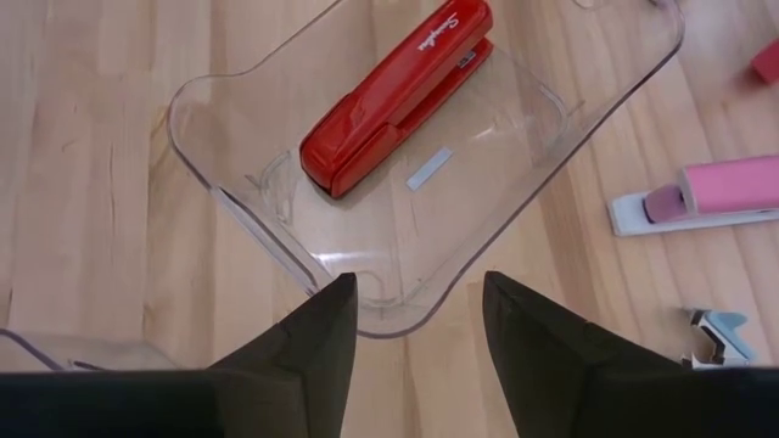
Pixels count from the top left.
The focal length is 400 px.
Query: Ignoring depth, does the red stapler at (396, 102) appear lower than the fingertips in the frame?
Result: No.
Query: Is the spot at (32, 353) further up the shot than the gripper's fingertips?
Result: No.
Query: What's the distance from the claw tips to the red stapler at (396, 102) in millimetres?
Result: Something like 178 millimetres.
